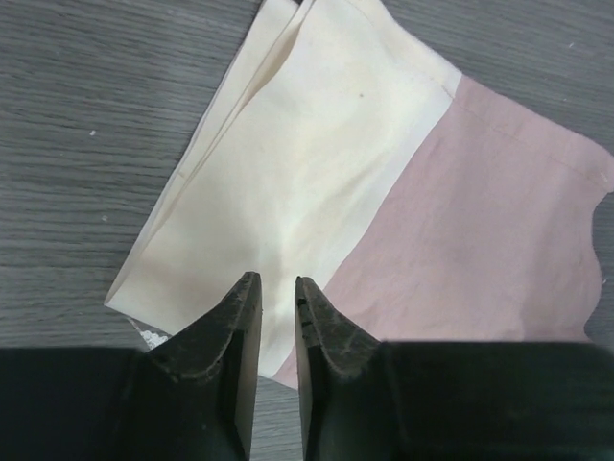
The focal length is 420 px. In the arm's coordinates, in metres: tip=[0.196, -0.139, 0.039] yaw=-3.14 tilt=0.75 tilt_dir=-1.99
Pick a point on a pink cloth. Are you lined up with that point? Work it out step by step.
Pink cloth: at (470, 266)
Going straight down, the gripper lands at: (256, 266)
Offset right in the image ≈ 0.114 m
Offset up in the image ≈ -0.012 m
Image right, in the arm's axes = (cos(yaw), sin(yaw)) = (cos(-3.14), sin(-3.14)) = (-1.000, -0.002)
Image up, in the arm's axes = (-sin(yaw), cos(yaw)) = (0.002, -1.000)
Move = offset right · image right + offset up · image up = 0.114 · (-1.000, -0.002) + (-0.012) · (0.002, -1.000) = (-0.114, 0.012) m
New position = tip + move = (0.196, -0.139) + (-0.114, 0.012) = (0.082, -0.127) m
Distance to move = √((-0.114)² + 0.012²) = 0.115 m
Lined up (within 0.02 m)? 0.115 ≥ 0.02, so no
